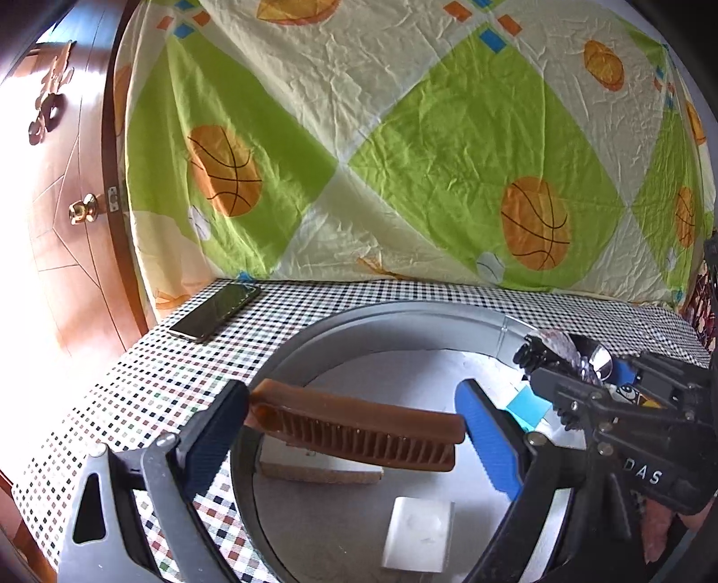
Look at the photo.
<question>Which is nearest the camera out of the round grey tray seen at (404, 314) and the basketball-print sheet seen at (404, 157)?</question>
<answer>Looks like the round grey tray.</answer>
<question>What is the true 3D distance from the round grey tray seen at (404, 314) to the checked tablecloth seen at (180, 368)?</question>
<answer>My estimate is 10.1 inches.</answer>
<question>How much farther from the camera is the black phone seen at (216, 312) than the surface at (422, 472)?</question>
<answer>8.1 inches behind.</answer>
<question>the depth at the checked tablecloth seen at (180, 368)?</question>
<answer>Somewhere near 10.5 inches.</answer>
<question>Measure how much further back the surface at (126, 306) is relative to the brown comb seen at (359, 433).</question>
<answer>About 14.8 inches.</answer>
